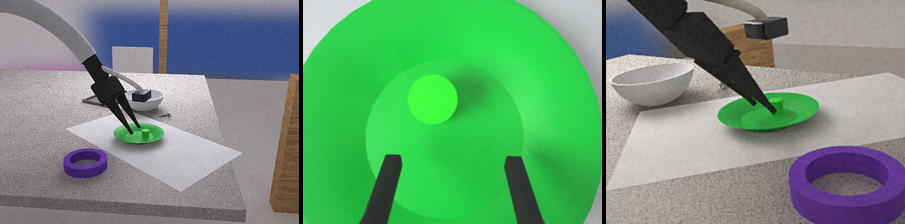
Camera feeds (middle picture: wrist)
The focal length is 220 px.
The side offset from the fingertips to the cylinder works out to 0.9 cm left.
Ignoring sideways offset, the cylinder is ahead of the fingertips along the gripper's pointing direction by 1.4 cm.
The lateral move that lines the hand up with the plate is 0.7 cm right.
The along-axis distance from the fingertips to the plate works out to 1.6 cm.
